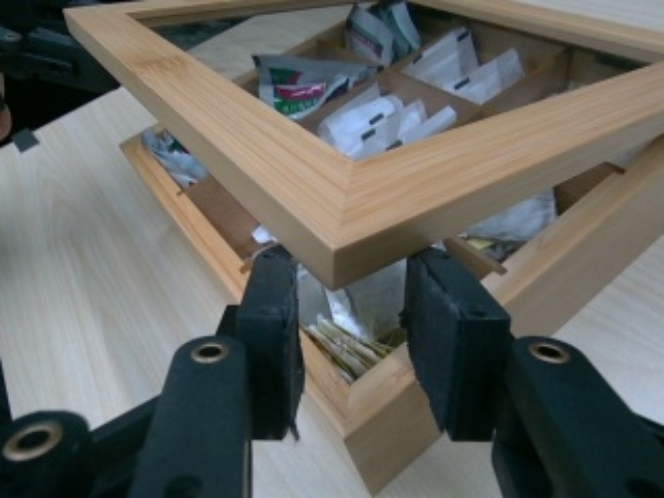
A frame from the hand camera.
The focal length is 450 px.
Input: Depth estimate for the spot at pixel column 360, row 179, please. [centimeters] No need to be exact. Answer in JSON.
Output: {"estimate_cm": 9}
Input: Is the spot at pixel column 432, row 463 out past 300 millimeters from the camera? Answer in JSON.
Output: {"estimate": false}
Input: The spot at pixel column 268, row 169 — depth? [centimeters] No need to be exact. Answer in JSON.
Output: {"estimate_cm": 9}
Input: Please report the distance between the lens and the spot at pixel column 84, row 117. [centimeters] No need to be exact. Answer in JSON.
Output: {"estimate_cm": 47}
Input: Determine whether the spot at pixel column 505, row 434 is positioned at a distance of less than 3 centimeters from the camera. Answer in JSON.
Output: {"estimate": false}
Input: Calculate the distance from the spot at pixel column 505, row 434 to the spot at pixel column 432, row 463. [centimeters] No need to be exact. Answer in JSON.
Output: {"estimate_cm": 14}
